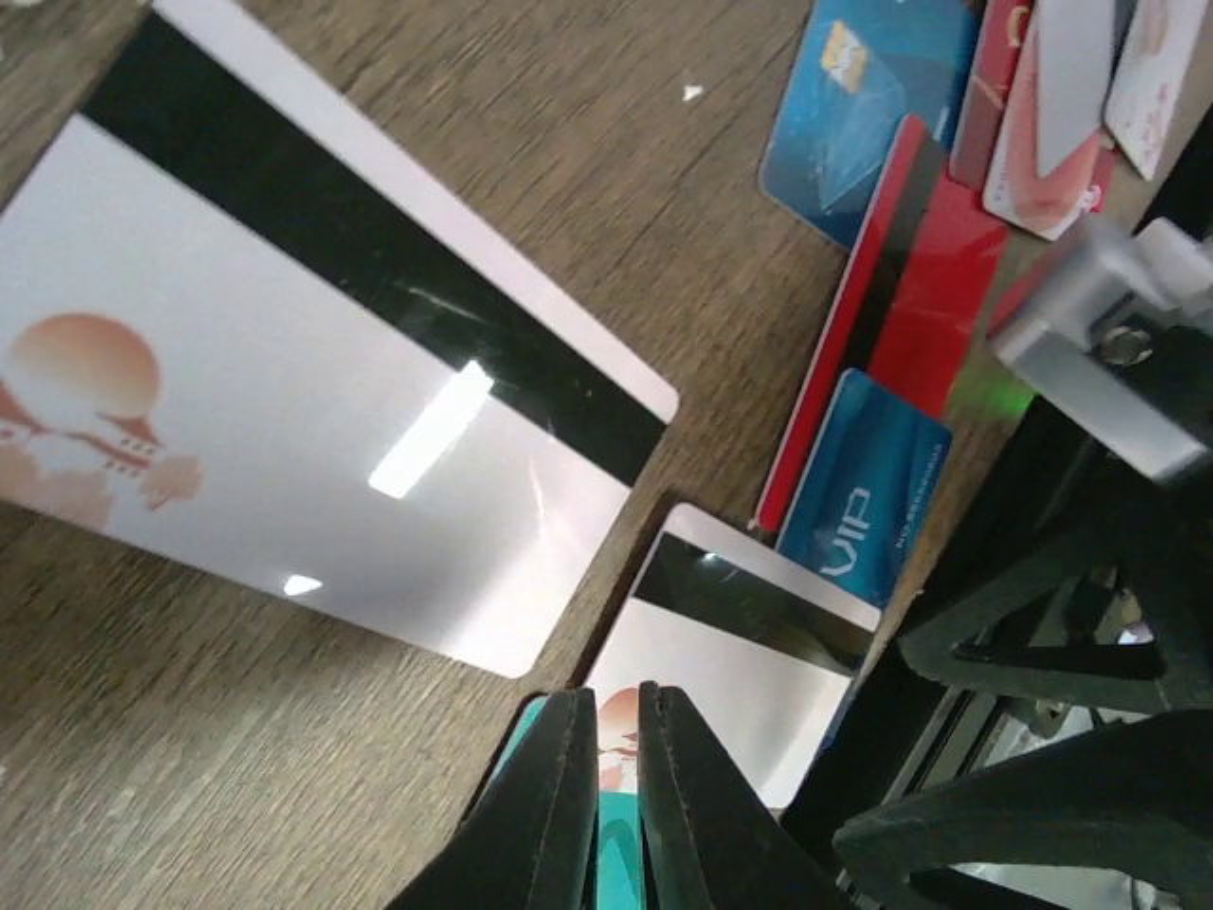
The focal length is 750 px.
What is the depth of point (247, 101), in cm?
7.7
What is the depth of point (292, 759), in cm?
9.9
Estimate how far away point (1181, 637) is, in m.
0.174
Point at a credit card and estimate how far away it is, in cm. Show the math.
Location: (874, 469)
Opposite edges: (832, 579), (900, 400)
Apparent size = √((900 - 832)² + (579 - 400)²) = 191 px
True size ≈ 4.3 cm
Depth = focal length × true size / apparent size = 750 × 4.3 / 191 = 16.9 cm
